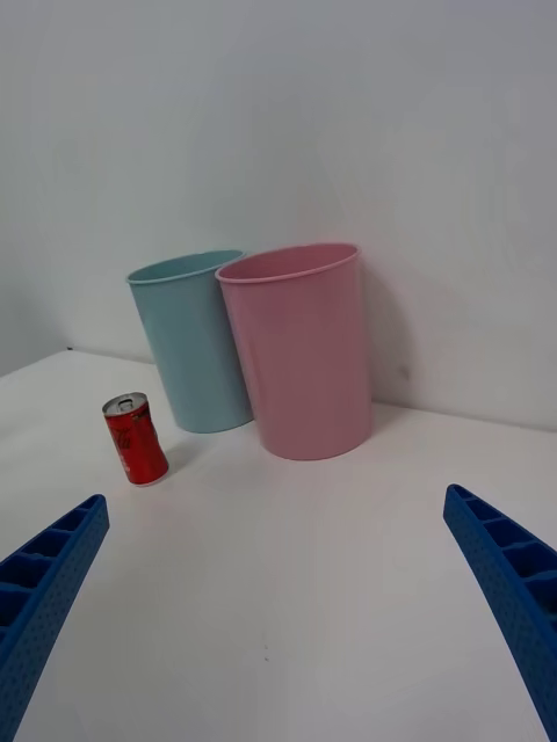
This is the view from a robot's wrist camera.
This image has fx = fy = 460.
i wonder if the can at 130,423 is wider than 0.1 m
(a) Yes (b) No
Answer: b
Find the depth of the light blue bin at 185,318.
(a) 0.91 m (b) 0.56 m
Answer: b
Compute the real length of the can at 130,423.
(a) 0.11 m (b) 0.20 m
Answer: a
